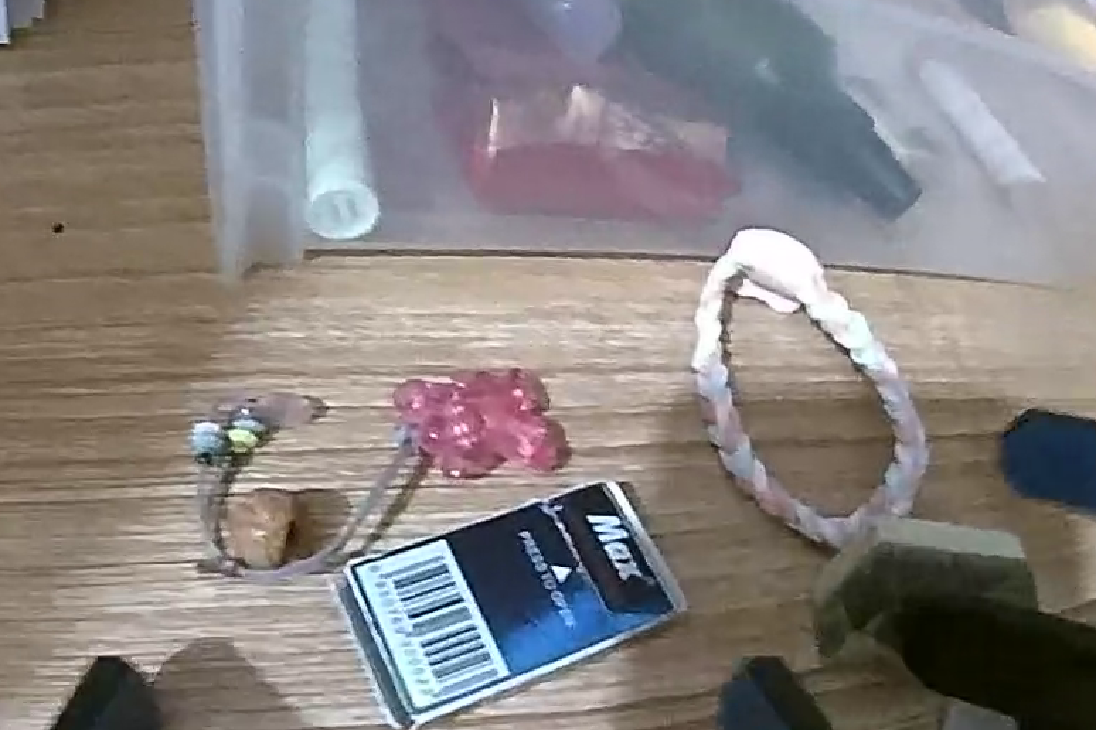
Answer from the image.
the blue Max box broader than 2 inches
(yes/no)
No.
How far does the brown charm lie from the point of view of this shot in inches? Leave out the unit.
5.4
